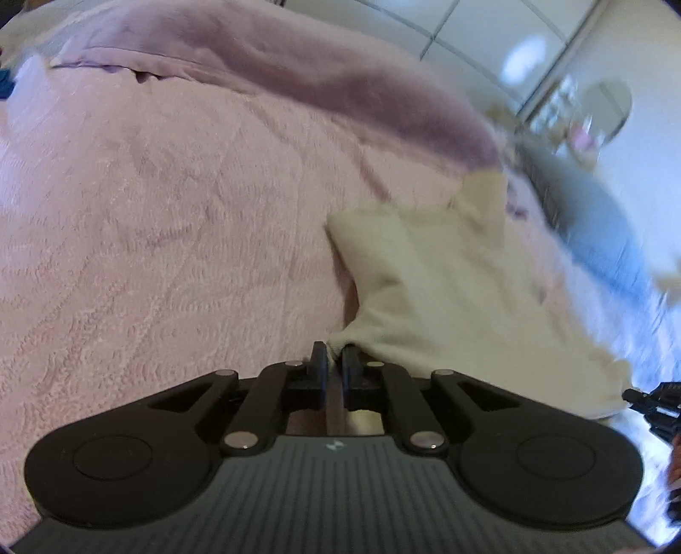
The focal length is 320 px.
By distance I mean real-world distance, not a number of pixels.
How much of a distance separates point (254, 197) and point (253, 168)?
0.121ft

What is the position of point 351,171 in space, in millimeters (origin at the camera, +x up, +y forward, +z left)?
(109, 302, -13)

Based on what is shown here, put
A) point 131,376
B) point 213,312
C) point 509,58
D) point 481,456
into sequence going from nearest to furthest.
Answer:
1. point 481,456
2. point 131,376
3. point 213,312
4. point 509,58

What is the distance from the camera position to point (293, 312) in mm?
179

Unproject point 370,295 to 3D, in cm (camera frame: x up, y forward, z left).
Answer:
(-0.9, 19.4, -2.0)

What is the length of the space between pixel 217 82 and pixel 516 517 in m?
0.406

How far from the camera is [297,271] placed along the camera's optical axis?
199 millimetres

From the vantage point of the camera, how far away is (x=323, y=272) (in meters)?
0.208

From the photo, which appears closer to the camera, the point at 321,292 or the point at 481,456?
the point at 481,456

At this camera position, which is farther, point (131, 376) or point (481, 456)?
point (131, 376)

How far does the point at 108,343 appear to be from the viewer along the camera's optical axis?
4.66 inches

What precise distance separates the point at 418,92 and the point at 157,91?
346 mm

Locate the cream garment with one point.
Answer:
[447,290]

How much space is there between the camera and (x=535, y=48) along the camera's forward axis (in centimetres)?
121.3

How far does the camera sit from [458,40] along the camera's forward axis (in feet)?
4.131

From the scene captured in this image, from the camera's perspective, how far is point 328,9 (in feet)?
3.767

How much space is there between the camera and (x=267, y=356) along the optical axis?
0.516 ft

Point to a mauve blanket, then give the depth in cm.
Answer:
[298,77], 32.4 cm

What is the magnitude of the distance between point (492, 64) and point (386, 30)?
25.40 inches
